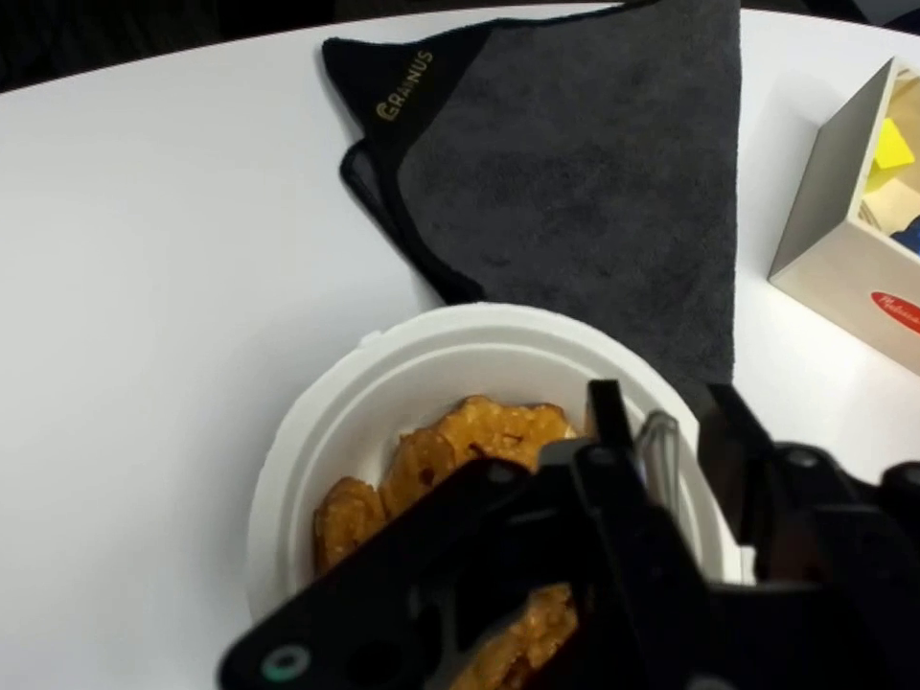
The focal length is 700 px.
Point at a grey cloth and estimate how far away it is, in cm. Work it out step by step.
Position in the image: (562, 180)
Edges: (377, 193), (734, 202)
Size in the image = √((734 − 377)² + (202 − 193)²) = 357 px
True size ≈ 18.0 cm
Depth = focal length × true size / size in the image = 700 × 18.0 / 357 = 35.3 cm
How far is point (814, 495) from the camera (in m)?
0.113
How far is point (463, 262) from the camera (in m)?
0.307
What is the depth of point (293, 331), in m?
0.279
